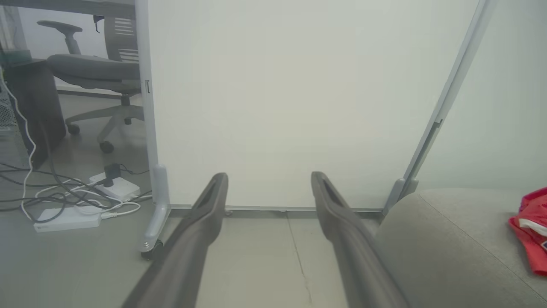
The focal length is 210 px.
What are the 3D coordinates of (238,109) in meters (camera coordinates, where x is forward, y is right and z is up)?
(0.635, -0.103, 0.118)

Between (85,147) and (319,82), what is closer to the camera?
(319,82)

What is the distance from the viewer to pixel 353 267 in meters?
0.060

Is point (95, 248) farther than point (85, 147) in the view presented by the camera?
No

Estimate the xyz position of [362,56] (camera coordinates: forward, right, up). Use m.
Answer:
(0.622, 0.269, 0.277)

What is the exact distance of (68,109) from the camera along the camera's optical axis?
63.89 inches

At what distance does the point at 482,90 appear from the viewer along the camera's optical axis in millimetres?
739

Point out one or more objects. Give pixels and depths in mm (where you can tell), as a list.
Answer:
- clothing (531,226)
- seat (445,248): 443 mm
- office chair (94,72): 1012 mm

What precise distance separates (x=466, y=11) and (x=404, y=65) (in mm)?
238

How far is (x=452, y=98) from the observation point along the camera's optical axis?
740 mm

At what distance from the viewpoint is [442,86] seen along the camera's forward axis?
712 millimetres

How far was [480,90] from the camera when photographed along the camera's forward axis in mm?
736

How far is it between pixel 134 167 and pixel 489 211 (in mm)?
1394

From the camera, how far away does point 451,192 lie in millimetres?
568

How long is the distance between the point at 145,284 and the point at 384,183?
37.99 inches

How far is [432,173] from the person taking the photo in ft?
2.914

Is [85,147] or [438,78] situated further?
[85,147]

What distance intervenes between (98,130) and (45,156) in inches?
17.02
